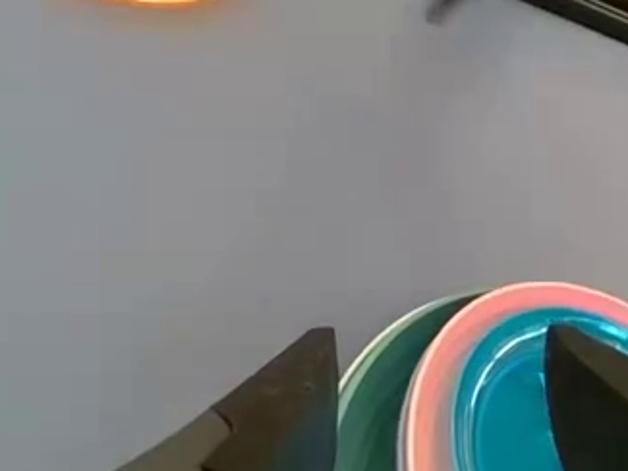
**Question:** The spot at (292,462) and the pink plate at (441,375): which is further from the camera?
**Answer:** The pink plate at (441,375)

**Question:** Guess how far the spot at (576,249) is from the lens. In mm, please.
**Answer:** 403mm

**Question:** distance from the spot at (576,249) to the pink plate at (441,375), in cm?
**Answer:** 19.7cm

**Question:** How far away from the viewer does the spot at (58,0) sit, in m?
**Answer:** 0.404m

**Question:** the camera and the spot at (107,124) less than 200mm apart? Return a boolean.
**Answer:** False

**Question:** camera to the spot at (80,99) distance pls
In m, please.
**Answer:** 0.363m

